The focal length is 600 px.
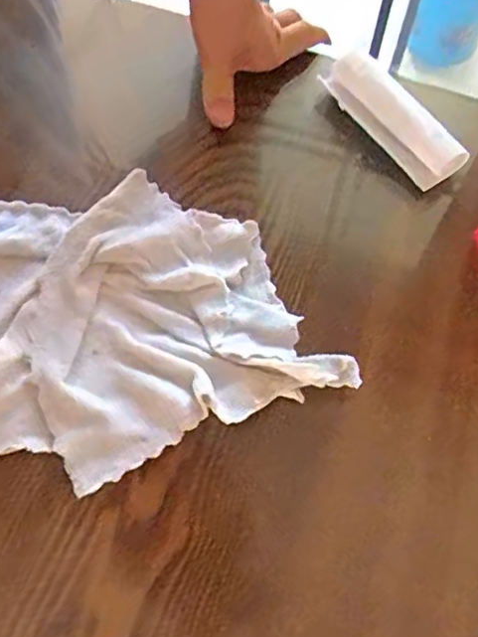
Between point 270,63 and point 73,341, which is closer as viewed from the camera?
point 73,341

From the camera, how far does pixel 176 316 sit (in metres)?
0.38

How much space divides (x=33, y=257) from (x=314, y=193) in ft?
1.15

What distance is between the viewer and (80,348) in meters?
0.38

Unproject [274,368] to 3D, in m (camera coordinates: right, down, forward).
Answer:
(0.022, 0.030, 0.357)

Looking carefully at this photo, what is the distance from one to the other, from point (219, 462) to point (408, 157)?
260 millimetres

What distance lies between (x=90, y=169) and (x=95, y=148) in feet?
0.07

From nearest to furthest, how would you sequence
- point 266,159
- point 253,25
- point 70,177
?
point 253,25 < point 70,177 < point 266,159

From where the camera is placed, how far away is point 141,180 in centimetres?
42.7

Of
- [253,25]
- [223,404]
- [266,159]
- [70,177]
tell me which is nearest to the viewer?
[223,404]

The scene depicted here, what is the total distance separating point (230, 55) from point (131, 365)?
235 mm

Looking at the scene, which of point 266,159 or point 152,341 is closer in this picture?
point 152,341

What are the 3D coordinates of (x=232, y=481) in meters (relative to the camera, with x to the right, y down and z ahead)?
(-0.004, 0.098, 0.361)

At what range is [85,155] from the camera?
23.34 inches

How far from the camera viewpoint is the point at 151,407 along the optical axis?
35.7cm

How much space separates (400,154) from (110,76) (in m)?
0.29

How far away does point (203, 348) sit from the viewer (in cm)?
37.1

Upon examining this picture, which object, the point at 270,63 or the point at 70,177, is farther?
the point at 70,177

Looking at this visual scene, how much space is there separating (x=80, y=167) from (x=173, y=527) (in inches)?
14.92

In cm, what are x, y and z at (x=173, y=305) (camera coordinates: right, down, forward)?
(-4.1, -0.8, 38.9)

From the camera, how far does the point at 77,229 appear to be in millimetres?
408

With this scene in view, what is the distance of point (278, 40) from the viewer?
0.46m

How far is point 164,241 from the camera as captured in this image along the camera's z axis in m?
0.40
